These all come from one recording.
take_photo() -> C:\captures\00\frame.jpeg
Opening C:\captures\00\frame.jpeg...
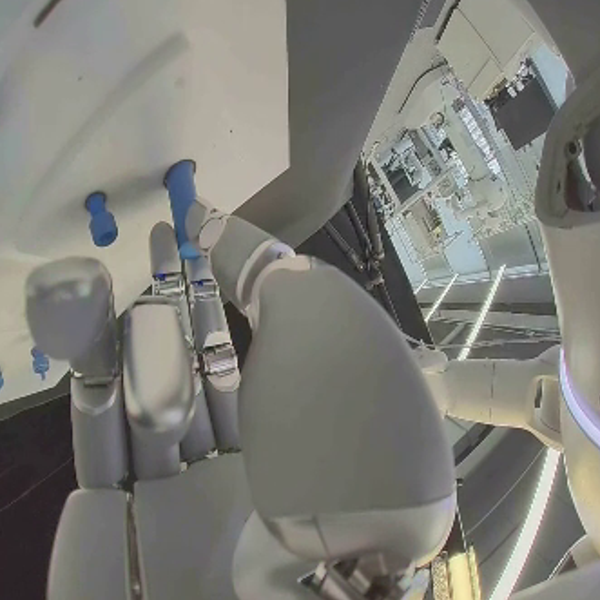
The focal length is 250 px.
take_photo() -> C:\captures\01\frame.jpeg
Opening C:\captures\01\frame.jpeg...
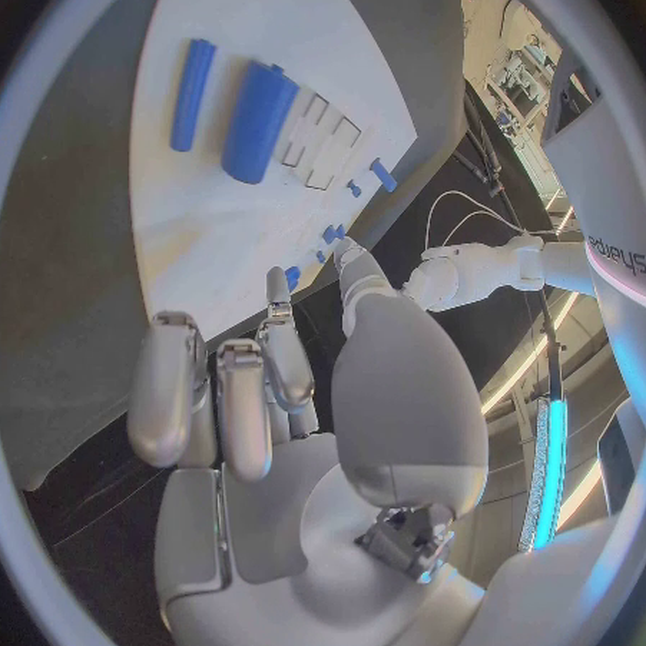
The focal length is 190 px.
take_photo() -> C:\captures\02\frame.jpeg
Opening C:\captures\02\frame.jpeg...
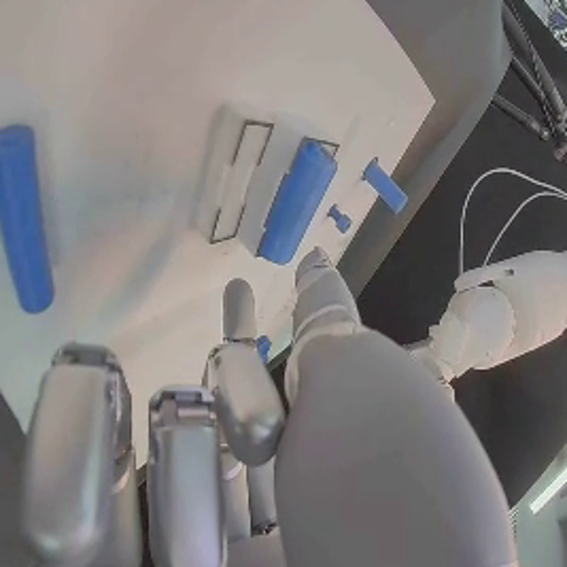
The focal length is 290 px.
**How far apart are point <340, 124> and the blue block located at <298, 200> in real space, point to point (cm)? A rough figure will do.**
7

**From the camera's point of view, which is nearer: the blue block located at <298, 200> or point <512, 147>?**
blue block located at <298, 200>

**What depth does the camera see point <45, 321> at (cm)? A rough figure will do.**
10

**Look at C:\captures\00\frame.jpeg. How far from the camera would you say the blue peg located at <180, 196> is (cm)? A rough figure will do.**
12

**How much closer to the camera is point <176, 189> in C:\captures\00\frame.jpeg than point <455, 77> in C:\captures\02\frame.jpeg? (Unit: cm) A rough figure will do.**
18

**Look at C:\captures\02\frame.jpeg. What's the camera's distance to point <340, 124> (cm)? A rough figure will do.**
19

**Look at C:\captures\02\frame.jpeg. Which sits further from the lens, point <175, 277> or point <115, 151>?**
point <175, 277>

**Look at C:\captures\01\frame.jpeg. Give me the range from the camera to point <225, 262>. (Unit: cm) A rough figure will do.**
20

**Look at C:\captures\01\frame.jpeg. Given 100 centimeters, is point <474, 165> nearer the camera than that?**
yes

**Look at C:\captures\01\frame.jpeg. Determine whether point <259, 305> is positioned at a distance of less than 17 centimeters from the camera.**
no

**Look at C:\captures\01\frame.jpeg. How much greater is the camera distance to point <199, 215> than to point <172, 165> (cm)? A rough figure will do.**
5

